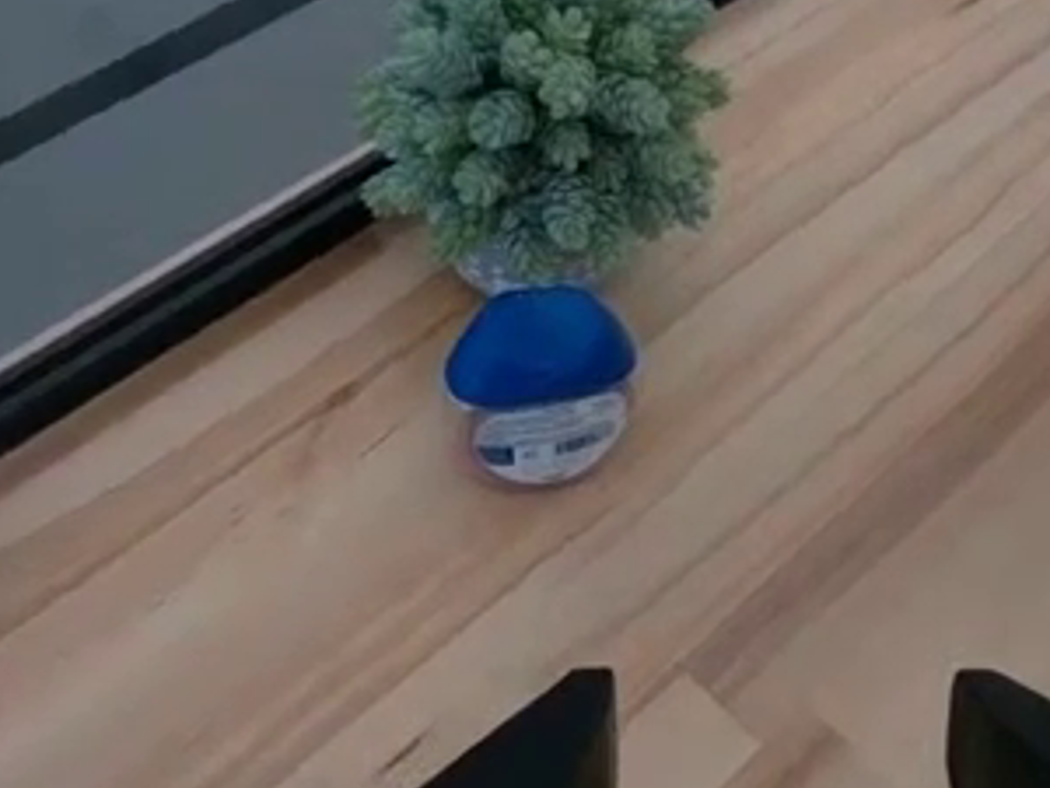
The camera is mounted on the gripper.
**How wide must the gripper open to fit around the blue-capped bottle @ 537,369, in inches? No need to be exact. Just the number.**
3

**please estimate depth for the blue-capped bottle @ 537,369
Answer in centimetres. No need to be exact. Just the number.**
40

